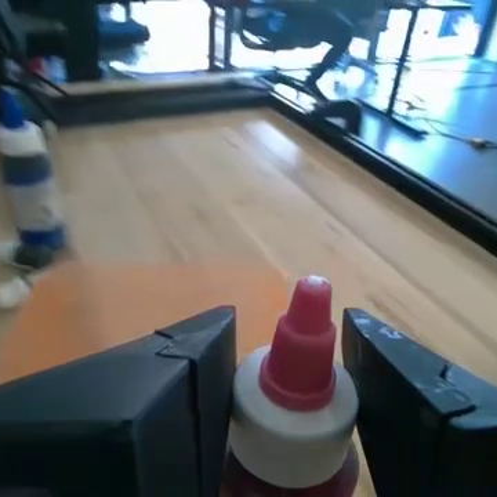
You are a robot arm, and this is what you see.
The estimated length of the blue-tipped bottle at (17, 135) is 11 centimetres.
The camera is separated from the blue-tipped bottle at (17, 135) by 29 centimetres.
